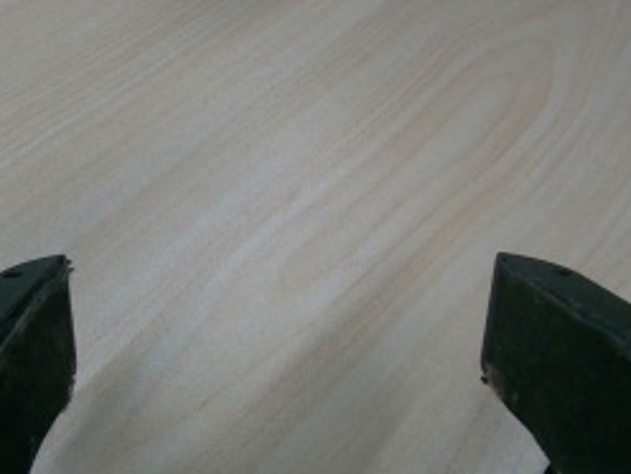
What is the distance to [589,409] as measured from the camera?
0.08m

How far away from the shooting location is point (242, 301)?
12.7cm

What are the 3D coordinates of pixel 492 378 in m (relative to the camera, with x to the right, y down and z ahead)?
(0.029, 0.024, 0.097)

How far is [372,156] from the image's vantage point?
15.5cm

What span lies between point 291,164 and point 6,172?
0.07 meters

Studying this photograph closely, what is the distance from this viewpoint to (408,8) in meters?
0.19

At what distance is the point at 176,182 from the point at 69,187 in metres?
0.03

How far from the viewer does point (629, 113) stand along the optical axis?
7.15 inches

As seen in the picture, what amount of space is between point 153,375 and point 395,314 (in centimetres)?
5.7

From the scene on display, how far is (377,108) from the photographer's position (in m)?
0.16

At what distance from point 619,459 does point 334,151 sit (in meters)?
0.10

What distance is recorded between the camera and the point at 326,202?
145 mm

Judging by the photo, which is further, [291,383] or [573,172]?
[573,172]

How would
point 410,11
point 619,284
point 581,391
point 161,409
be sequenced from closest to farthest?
point 581,391 < point 161,409 < point 619,284 < point 410,11

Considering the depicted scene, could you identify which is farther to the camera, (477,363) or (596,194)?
(596,194)

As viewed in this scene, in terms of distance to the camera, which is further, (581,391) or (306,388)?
(306,388)

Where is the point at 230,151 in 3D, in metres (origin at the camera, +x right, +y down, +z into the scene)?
(-0.023, -0.023, 0.147)

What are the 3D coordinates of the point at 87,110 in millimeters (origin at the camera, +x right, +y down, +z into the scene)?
(-63, -35, 145)

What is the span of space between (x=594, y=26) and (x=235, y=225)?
0.15m

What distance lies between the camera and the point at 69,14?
0.532ft

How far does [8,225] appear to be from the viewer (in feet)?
0.41

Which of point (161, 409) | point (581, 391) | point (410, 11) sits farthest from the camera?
point (410, 11)
